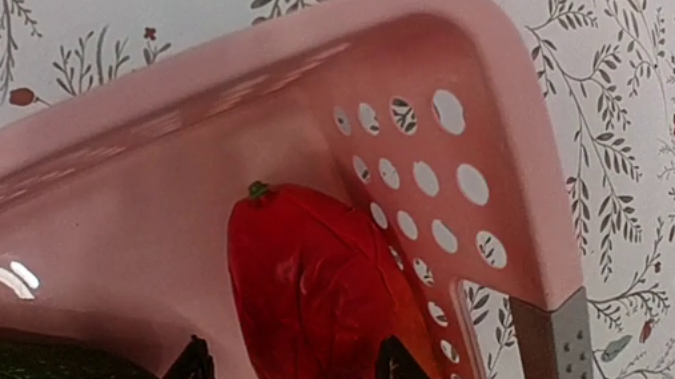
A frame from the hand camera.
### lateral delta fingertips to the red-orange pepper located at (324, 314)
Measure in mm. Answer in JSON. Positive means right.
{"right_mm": 7}

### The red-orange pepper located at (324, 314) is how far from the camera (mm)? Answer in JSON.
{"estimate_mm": 100}

